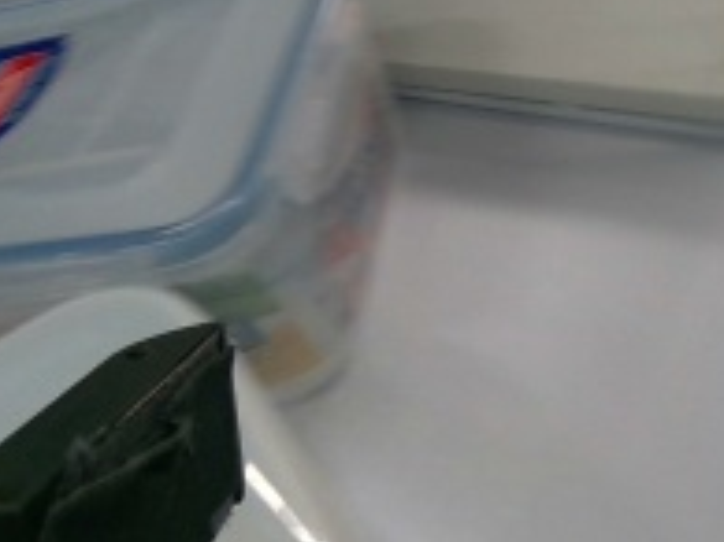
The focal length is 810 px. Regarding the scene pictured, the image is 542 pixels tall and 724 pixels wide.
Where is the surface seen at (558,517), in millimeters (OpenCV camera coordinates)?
(44, 55, 173)

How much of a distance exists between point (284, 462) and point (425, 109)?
0.138 m

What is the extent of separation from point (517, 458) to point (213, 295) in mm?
79

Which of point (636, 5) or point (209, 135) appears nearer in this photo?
point (209, 135)

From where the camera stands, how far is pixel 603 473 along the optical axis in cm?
17.6

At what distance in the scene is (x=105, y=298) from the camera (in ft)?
0.616

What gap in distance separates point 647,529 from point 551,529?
0.021 metres

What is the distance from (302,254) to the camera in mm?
191

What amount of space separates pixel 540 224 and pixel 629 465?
83 millimetres

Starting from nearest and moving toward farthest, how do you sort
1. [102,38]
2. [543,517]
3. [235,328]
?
[543,517]
[235,328]
[102,38]

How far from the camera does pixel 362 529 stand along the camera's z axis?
0.627ft

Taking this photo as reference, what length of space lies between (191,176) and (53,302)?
44mm

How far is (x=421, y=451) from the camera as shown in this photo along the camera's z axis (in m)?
0.199

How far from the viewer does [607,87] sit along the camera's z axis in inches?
9.42

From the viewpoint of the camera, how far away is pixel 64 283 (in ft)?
0.630

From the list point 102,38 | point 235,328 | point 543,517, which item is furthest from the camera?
point 102,38

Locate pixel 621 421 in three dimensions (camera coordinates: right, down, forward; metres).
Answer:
(0.061, 0.036, 0.182)

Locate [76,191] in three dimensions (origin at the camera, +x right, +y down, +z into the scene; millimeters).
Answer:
(-62, -18, 198)

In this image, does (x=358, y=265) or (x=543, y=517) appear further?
(x=358, y=265)

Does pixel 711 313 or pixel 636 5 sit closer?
pixel 711 313

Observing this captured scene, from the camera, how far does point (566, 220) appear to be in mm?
230

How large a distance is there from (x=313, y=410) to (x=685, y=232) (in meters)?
0.112

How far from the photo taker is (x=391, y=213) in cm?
26.1
